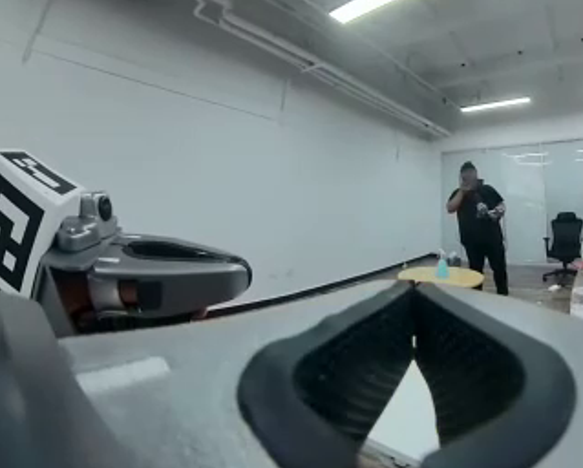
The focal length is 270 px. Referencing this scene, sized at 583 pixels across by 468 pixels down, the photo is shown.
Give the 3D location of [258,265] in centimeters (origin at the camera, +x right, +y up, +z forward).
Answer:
(-35.6, -34.5, 327.1)

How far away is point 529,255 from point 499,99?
9.448 ft

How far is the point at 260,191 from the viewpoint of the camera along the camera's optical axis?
3.181m

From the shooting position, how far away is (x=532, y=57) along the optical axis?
2.482m

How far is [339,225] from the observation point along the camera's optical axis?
3833mm

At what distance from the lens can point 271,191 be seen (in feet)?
10.674

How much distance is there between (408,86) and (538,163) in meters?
2.872

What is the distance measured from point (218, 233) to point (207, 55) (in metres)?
1.778

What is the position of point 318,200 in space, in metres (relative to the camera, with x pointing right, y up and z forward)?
(0.335, 0.422, 3.614)

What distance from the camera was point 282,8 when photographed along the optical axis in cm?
242.0

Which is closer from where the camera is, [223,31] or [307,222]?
[223,31]

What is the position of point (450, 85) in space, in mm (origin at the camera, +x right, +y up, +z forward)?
(2655, 2579, 3772)

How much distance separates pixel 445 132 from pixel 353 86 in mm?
2498

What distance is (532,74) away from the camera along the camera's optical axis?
9.725 feet

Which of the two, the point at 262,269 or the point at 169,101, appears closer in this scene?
the point at 169,101

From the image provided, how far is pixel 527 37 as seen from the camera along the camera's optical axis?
2.195 metres

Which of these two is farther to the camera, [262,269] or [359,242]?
[359,242]

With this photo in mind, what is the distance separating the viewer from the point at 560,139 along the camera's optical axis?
3011 mm

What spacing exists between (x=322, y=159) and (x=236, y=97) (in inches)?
52.09

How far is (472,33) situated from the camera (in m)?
2.562

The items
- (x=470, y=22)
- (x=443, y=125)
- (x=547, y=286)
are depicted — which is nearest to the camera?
(x=470, y=22)

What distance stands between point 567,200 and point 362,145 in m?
3.724

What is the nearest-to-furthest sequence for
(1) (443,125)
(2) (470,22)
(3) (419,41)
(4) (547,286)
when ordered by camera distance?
(2) (470,22)
(4) (547,286)
(3) (419,41)
(1) (443,125)
